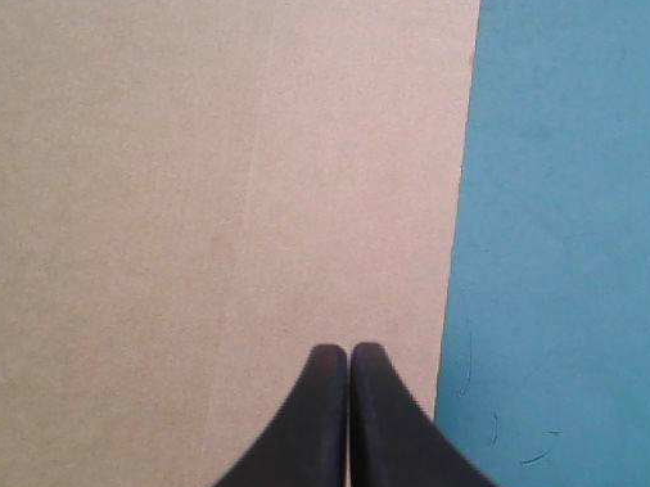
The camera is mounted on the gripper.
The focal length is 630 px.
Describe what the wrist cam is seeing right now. A flat tan, cardboard-like surface fills most of the view, with a flat blue surface along the right side. Two dark gripper fingers come in from the bottom edge, close together. No loose object is between or in front of them.
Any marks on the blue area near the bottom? Yes, there are a few thin, dark, curved lines that look like hairs or scratches.
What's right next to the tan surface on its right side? a blue surface
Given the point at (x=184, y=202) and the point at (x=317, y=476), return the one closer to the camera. point at (x=317, y=476)
